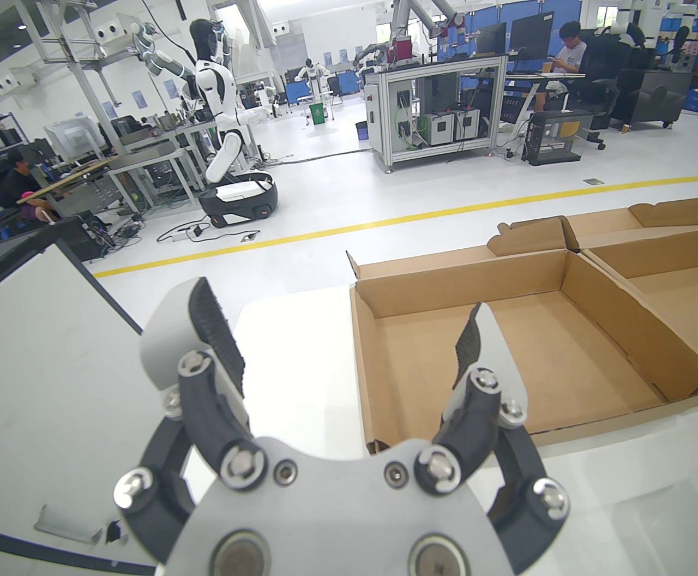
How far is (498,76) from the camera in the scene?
2.327m

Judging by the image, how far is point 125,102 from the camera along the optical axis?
135.44 inches

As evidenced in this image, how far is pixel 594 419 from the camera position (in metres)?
0.243

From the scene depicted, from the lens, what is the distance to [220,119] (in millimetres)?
1945

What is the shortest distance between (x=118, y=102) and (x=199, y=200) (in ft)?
8.069

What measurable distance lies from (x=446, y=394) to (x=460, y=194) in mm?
2302

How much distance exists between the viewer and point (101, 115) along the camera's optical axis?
2797 mm

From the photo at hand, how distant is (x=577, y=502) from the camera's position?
7.92 inches

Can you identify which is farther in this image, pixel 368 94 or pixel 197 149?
pixel 197 149

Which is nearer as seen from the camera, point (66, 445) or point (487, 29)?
point (66, 445)

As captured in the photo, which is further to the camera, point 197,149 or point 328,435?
point 197,149

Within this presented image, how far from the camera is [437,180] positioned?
247.8 centimetres

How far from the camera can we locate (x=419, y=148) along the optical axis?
2.804 m

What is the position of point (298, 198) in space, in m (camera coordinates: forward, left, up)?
(2.731, 0.445, 0.980)

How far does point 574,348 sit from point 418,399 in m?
0.206

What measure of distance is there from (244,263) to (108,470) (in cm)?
168.6

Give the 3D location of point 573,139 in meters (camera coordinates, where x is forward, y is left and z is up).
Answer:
(2.341, -2.249, 1.465)

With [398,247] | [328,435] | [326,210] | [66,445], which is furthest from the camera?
[326,210]

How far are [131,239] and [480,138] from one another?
3928mm

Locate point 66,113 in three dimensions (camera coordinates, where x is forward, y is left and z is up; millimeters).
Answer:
(3113, 3678, 2395)

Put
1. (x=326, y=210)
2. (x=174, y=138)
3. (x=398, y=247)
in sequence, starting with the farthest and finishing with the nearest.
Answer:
(x=174, y=138) > (x=326, y=210) > (x=398, y=247)

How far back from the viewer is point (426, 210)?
2.091m

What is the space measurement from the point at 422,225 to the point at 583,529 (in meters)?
1.919
